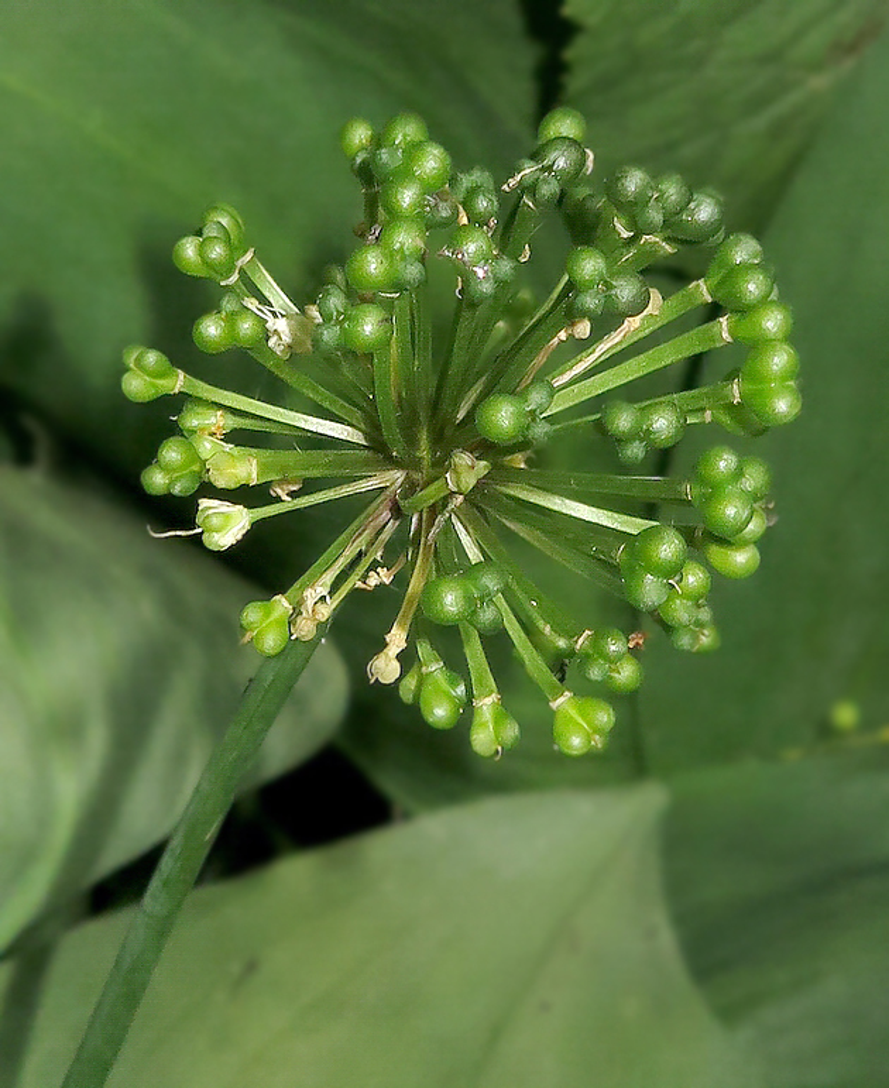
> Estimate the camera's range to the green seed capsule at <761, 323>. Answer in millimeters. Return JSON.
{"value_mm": 113}
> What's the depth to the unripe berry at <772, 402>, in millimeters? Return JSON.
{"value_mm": 111}
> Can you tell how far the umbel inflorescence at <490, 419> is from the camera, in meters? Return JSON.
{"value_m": 0.11}
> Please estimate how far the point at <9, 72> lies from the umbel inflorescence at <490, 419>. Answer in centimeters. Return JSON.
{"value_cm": 6}
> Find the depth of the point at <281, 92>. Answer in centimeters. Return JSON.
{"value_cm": 14}
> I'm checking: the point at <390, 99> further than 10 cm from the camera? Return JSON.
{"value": true}
